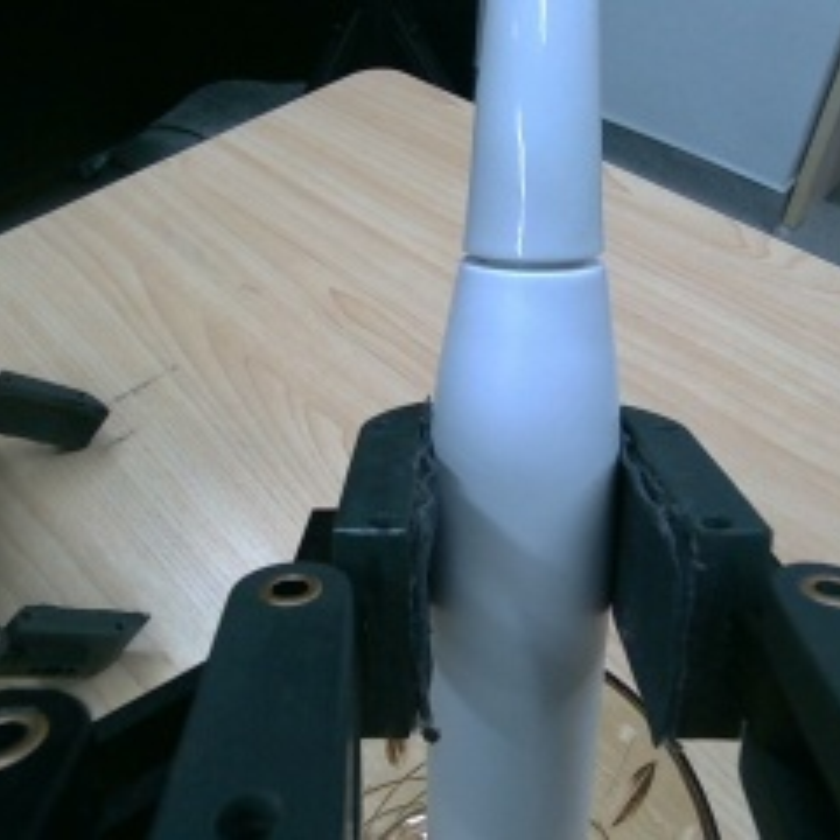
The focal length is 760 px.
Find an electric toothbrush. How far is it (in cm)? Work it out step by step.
Pixel: (526, 435)
Edges: (432, 420), (617, 420)
Span in pixels = 617 − 432 = 185 px
Real span ≈ 2.2 cm
Depth = focal length × real span ÷ span in pixels = 760 × 2.2 ÷ 185 = 9.0 cm
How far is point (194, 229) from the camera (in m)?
0.39
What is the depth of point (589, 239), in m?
0.09
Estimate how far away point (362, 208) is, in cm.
40.4
